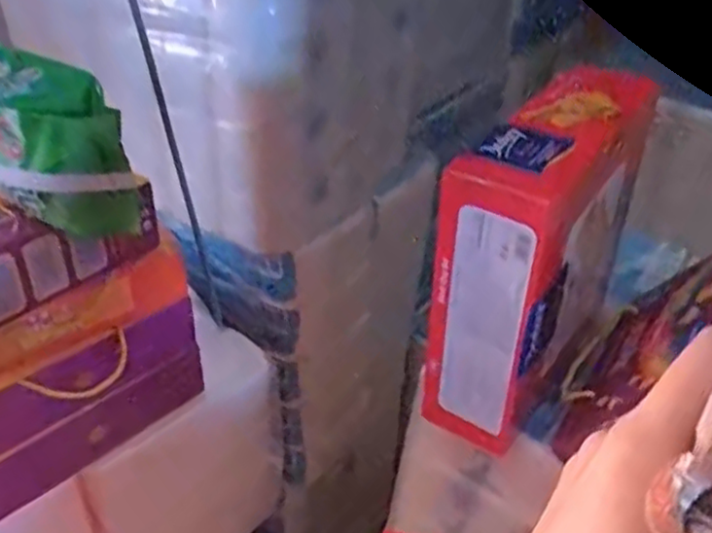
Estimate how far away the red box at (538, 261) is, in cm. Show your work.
Edges: (593, 65), (489, 452)
Actual size ≈ 36.7 cm
Apparent size = sqrt((593 - 489)^2 + (452 - 65)^2) = 401 px
Focal length ≈ 700 px
Distance = focal length * actual size / apparent size = 700 * 36.7 / 401 = 64.1 cm
